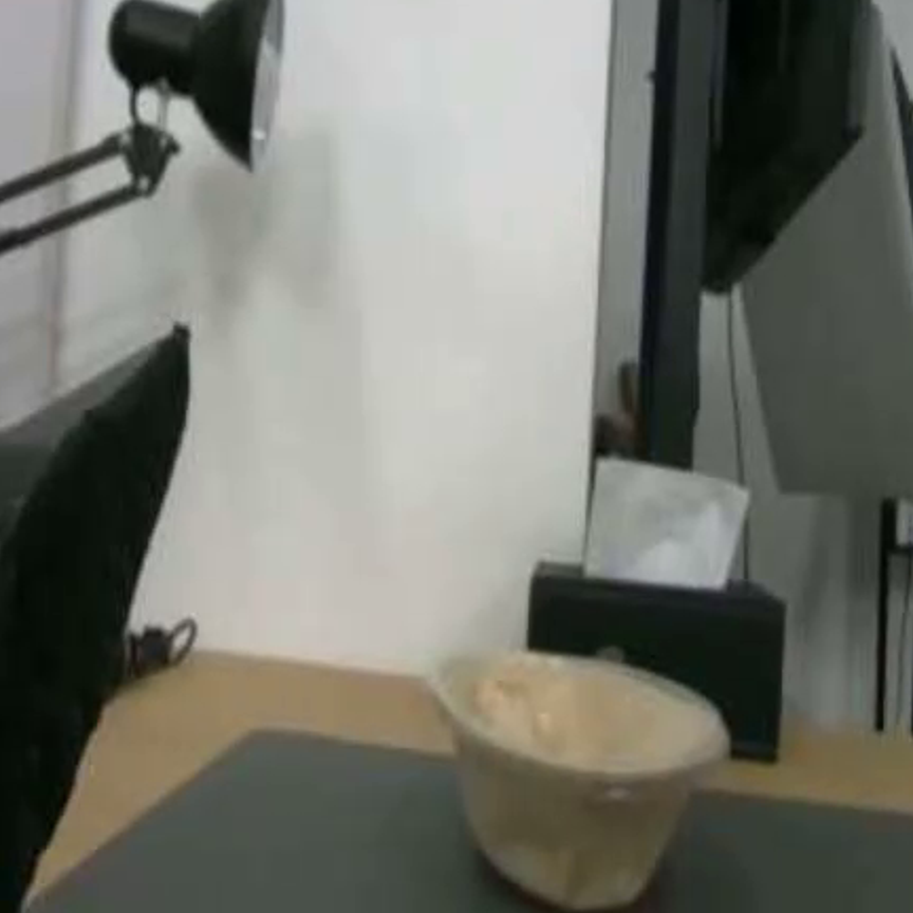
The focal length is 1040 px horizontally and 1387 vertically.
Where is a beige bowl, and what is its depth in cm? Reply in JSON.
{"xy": [548, 812], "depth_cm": 48.9}
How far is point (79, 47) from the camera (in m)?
1.023
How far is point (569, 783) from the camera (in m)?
0.468
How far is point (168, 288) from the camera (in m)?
1.017
